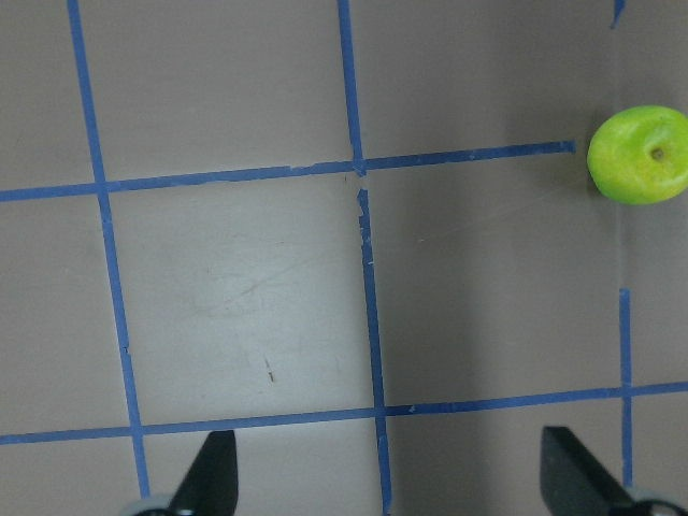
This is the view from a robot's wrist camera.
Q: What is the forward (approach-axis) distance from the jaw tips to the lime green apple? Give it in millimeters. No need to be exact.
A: 245 millimetres
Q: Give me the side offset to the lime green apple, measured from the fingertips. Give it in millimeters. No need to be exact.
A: right 214 millimetres
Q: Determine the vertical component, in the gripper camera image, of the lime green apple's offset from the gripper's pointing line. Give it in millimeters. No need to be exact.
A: up 118 millimetres
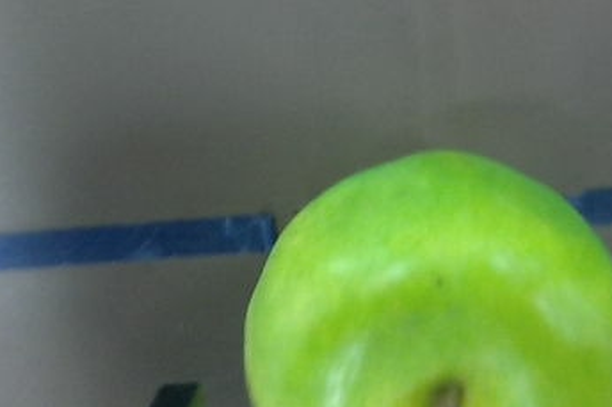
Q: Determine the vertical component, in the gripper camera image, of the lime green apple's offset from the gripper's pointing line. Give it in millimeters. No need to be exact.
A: up 16 millimetres
